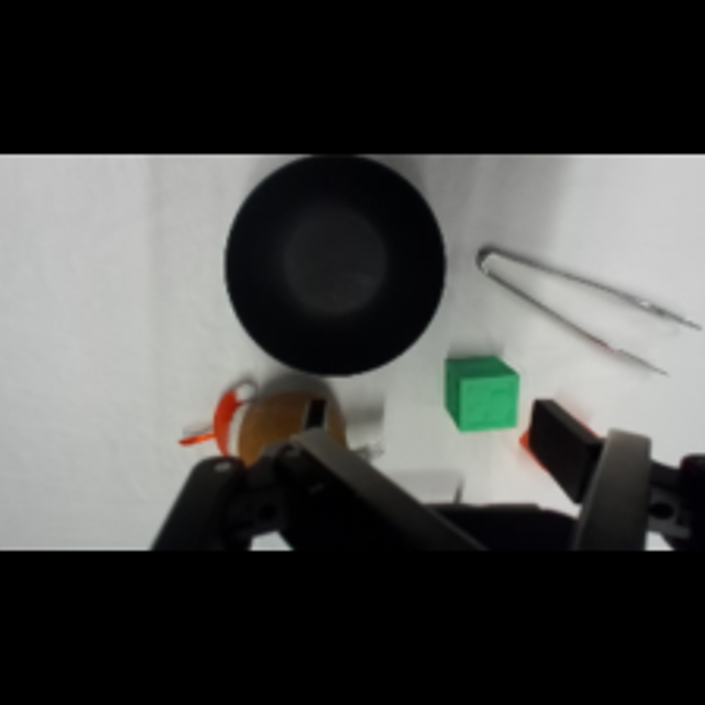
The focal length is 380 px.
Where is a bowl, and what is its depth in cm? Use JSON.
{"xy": [335, 265], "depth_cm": 35.6}
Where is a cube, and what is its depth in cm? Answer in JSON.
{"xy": [479, 391], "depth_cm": 35.9}
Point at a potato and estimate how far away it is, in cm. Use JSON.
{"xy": [281, 420], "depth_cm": 32.9}
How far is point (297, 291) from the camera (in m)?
0.360
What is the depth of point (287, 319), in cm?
35.3
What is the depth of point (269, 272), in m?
0.343
